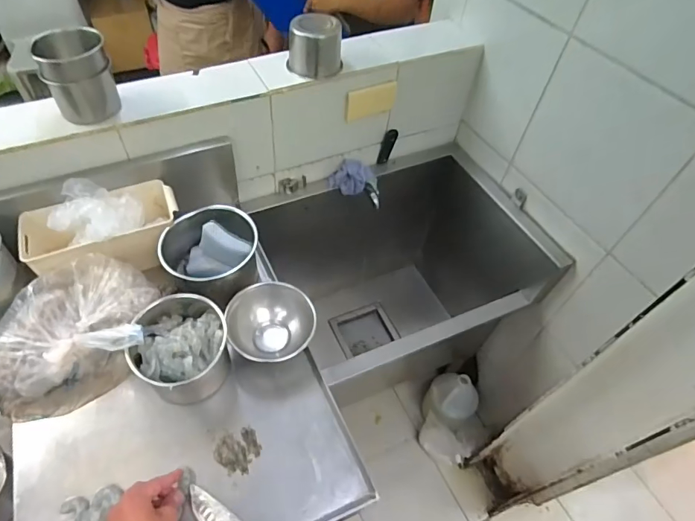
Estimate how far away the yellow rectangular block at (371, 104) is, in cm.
97.5
